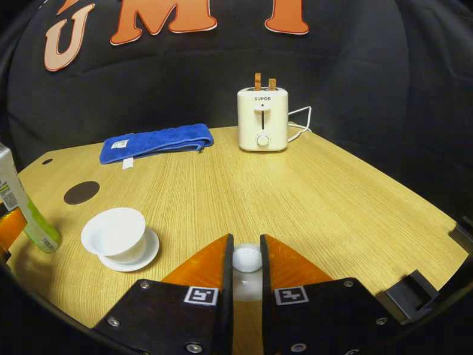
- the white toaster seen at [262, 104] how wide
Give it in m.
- The true width of the white toaster seen at [262, 104] is 0.122 meters.
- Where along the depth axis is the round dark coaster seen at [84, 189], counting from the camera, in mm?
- The z-distance from the camera to the round dark coaster seen at [84, 189] is 300 millimeters.
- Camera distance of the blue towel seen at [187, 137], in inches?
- Looking through the camera, the blue towel seen at [187, 137] is about 20.6 inches away.
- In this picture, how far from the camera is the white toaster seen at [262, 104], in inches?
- The distance between the lens and the white toaster seen at [262, 104] is 16.8 inches.
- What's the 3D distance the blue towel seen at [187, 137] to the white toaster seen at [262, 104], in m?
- The Euclidean distance from the blue towel seen at [187, 137] to the white toaster seen at [262, 104] measures 0.236 meters.
